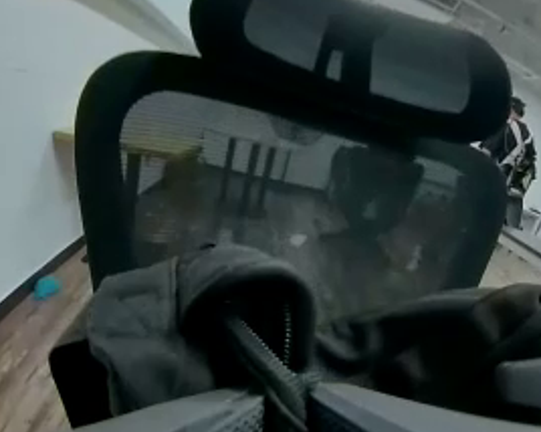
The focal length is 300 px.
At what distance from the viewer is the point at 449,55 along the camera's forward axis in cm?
29.7

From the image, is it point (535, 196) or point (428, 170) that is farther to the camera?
point (535, 196)

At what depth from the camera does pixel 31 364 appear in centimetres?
85.0

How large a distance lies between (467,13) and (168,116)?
446.4 centimetres

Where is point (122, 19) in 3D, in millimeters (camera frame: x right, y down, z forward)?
(-840, -1125, 1490)

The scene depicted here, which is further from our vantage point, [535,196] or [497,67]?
[535,196]

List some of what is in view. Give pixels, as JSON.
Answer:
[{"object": "thin black strap", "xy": [265, 366]}]

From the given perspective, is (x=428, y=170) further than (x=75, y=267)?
No

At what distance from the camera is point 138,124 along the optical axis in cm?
26.4

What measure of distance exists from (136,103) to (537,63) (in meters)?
5.251

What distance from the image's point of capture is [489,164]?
1.150 feet

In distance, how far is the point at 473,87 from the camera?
295 millimetres

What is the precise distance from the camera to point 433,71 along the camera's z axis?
0.997 feet

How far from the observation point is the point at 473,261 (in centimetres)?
36.8

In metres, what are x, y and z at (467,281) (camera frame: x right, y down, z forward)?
(0.273, 0.089, 0.371)

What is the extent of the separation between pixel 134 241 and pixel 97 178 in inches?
2.73

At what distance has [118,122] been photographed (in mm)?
253

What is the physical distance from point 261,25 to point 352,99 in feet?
0.395
